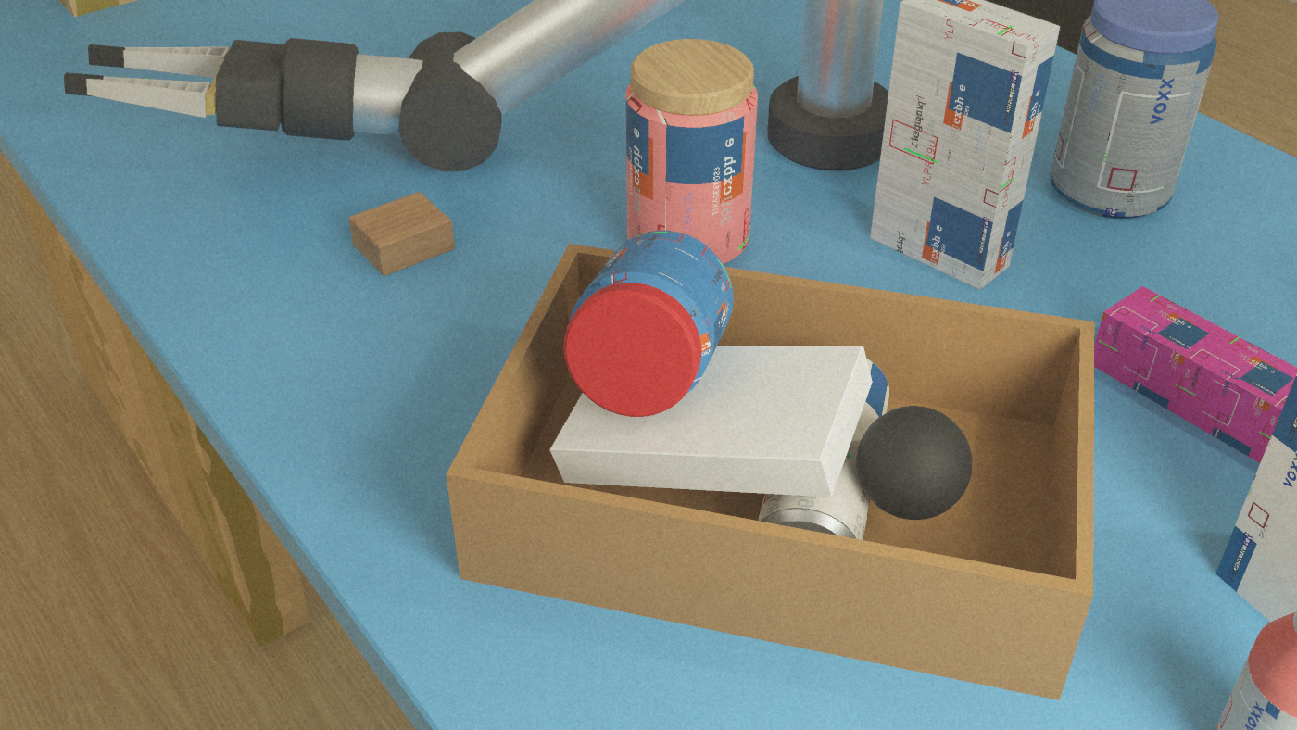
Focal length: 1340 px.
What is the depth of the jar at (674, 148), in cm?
85.5
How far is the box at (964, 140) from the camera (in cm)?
84.0
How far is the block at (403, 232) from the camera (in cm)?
89.8
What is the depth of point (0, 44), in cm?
115.2
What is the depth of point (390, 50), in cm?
114.2
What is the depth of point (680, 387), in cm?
66.1
